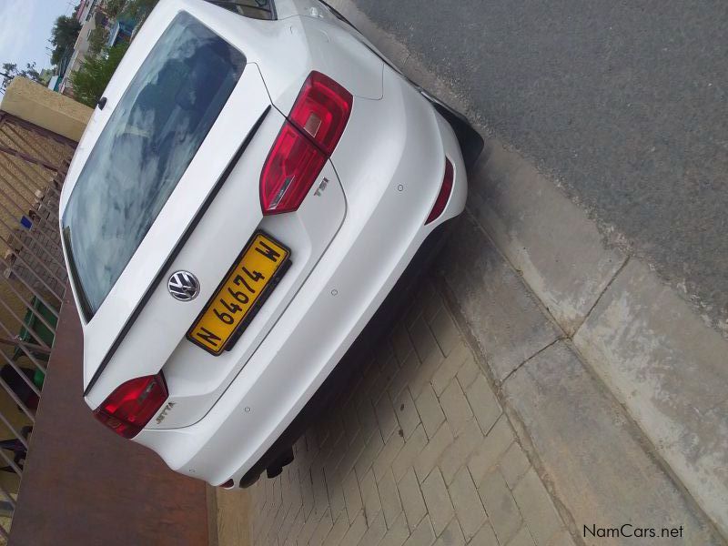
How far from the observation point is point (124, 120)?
2.63 m

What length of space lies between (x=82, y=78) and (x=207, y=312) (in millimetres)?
22429

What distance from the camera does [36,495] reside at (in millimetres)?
3602

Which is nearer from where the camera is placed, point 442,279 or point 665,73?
point 665,73

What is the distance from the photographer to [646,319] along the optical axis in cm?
231

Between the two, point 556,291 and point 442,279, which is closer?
point 556,291

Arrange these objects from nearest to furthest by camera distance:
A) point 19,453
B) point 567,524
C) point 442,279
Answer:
point 567,524
point 442,279
point 19,453

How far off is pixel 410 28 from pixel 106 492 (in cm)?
420

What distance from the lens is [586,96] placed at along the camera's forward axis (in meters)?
2.92

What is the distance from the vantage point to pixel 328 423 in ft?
12.0

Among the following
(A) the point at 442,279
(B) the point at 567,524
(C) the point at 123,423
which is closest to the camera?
(B) the point at 567,524

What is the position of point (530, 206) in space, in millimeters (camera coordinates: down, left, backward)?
(-343, -853, -2936)

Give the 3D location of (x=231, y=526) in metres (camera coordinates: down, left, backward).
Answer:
(1.94, 1.01, -4.38)

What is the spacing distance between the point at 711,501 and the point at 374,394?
1.82 m

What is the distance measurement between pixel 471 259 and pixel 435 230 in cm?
62

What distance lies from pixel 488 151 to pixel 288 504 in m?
2.67

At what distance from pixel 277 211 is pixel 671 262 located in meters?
1.61

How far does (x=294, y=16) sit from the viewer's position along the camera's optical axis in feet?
9.13

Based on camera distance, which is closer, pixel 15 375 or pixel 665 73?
pixel 665 73

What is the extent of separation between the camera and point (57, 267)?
6.91 metres

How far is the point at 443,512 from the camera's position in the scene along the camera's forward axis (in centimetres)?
268

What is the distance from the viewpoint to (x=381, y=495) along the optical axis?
10.0 ft

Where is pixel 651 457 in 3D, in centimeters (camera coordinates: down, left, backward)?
(68, -106, -211)
